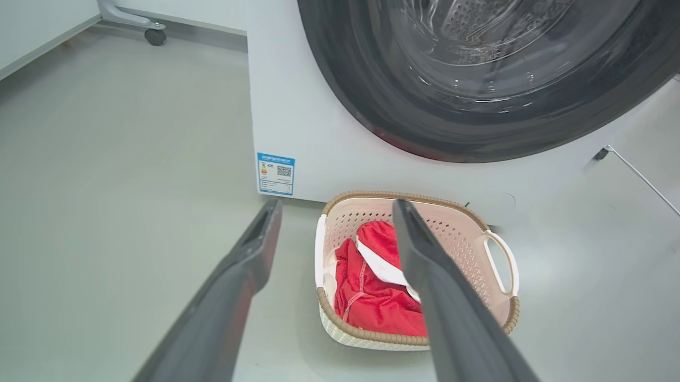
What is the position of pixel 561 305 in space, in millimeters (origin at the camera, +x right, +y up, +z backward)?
(491, -254, -601)

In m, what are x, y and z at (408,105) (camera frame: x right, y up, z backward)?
(0.100, 0.123, -0.410)

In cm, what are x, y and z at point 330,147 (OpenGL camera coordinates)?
(-1.5, 7.7, -50.4)

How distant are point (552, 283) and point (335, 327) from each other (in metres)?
0.57

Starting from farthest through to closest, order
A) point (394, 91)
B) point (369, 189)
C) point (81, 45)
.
1. point (81, 45)
2. point (369, 189)
3. point (394, 91)

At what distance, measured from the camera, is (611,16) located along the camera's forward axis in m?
0.34

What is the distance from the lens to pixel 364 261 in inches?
18.73

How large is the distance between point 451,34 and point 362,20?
0.14m

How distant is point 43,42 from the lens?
73.4 cm

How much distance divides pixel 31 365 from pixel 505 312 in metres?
0.67

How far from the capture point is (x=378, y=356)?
45.5 cm

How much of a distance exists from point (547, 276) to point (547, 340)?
0.542 ft

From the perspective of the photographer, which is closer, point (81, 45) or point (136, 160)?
point (136, 160)

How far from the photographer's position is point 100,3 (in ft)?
3.03

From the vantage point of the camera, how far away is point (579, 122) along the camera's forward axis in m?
0.41

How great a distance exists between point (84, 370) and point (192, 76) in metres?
0.83

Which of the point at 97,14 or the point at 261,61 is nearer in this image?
the point at 261,61

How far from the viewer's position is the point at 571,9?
360mm

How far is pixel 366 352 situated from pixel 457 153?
360 mm

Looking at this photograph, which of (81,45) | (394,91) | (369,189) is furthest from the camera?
(81,45)

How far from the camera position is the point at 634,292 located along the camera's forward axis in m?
0.67

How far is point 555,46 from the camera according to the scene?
38.9cm

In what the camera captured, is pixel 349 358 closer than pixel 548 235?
Yes
